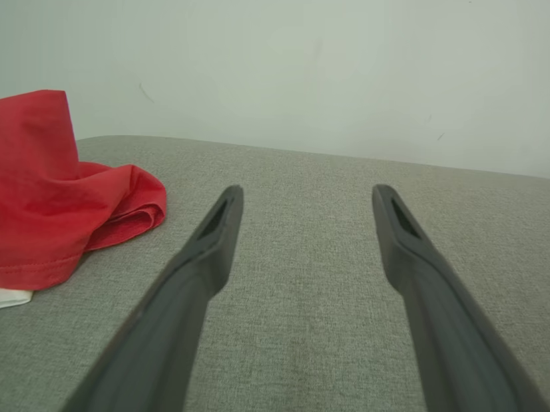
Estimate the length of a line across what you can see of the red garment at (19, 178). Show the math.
Physical size ≈ 12.5 cm
Endpoints: (15, 96), (25, 289)
Size in pixels = √((25 - 15)² + (289 - 96)²) = 193 px
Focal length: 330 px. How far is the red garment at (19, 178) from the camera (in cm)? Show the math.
Depth = focal length × physical size / size in pixels = 330 × 12.5 / 193 = 21.4 cm
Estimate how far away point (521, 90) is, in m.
0.556
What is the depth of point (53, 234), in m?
0.208
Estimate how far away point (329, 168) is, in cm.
39.9
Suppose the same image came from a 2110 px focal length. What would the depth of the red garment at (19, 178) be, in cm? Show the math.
Depth = focal length × physical size / size in pixels = 2110 × 12.5 / 193 = 136.7 cm
